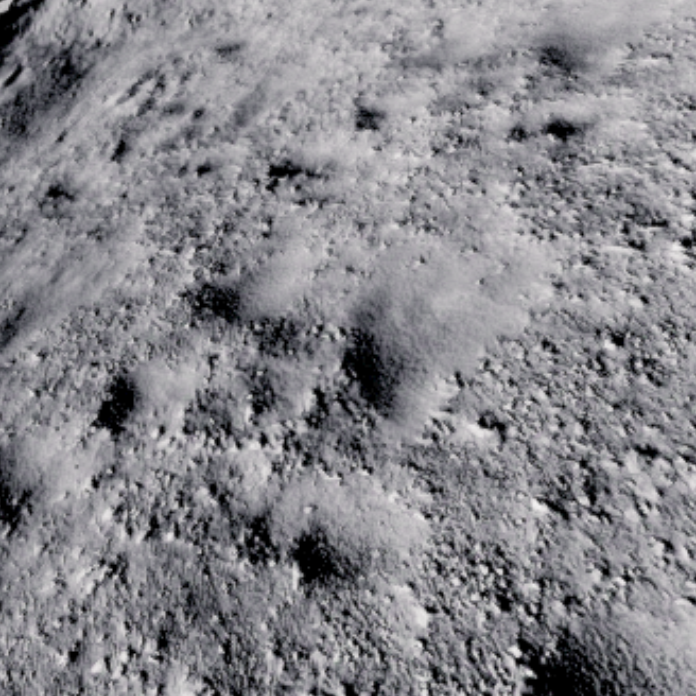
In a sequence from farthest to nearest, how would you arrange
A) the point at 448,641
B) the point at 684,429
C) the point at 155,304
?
the point at 155,304
the point at 684,429
the point at 448,641

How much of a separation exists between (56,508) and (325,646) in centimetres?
219

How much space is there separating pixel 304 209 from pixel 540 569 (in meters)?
4.27

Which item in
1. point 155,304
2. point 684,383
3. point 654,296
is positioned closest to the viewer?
point 684,383

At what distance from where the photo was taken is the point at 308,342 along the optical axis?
4647mm

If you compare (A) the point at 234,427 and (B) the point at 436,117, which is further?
(B) the point at 436,117

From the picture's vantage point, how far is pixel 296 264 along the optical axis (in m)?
5.55

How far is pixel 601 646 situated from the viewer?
2.52 meters

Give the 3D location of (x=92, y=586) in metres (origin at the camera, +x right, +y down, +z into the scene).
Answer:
(-1.39, 1.30, 3.55)

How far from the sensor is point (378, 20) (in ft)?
31.8

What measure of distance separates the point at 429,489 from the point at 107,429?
2466 millimetres

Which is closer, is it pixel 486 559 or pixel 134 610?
pixel 486 559

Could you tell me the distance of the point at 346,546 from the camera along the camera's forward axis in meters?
3.23

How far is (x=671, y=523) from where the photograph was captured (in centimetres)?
282

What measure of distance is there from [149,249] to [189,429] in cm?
307

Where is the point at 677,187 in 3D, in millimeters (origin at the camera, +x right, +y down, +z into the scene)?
(2133, -1024, 4576)

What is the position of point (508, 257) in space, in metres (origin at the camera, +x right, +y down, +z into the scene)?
(1.06, -0.59, 4.61)

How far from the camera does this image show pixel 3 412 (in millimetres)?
5280

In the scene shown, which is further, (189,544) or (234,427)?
(234,427)

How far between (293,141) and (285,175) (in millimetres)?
779

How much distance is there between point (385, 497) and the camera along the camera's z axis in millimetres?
3390

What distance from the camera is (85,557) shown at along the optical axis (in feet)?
12.3

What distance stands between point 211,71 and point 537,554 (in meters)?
10.1
